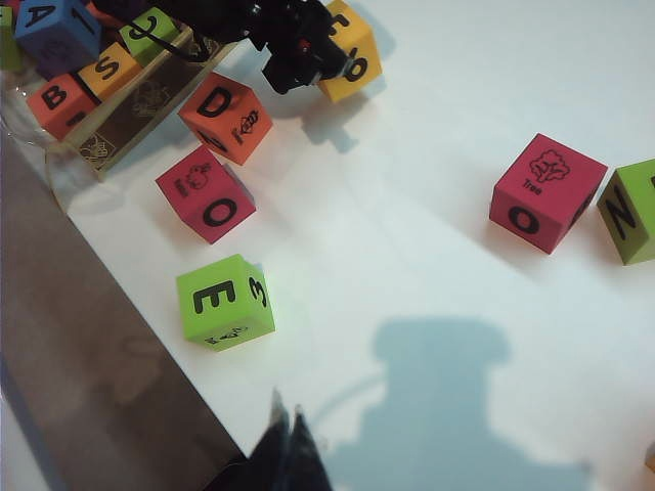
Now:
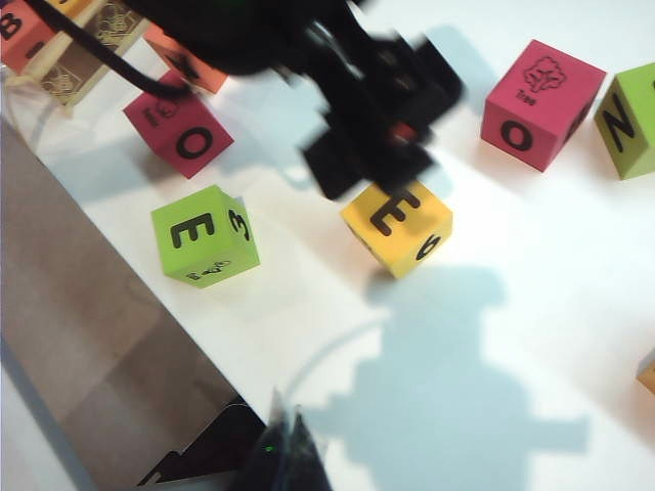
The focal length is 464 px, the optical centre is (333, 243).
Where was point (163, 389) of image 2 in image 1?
[162, 444]
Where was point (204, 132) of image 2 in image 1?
[229, 203]
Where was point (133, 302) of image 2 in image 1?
[139, 352]
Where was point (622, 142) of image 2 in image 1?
[625, 231]
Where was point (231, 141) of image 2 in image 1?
[254, 210]
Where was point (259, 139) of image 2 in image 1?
[280, 210]
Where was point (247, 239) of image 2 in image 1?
[264, 306]
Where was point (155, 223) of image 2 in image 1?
[179, 288]
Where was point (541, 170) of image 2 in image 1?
[548, 252]
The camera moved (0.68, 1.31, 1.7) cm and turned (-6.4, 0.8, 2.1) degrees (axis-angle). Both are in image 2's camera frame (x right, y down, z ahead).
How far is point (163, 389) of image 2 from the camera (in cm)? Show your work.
Same point in image 1: (162, 444)
Lens distortion: small
With the camera's turn undone = (162, 444) rotated by (6.4, -0.8, -2.1) degrees = (168, 392)
Shift in x = 168 − 163 = 5 px, too small to triangulate
Estimated depth ≈ 116.5 cm
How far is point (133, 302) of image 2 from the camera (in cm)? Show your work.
Same point in image 1: (139, 352)
Lens distortion: small
With the camera's turn undone = (139, 352) rotated by (6.4, -0.8, -2.1) degrees = (139, 306)
Shift in x = 139 − 133 = 6 px, too small to triangulate
Estimated depth ≈ 125.2 cm
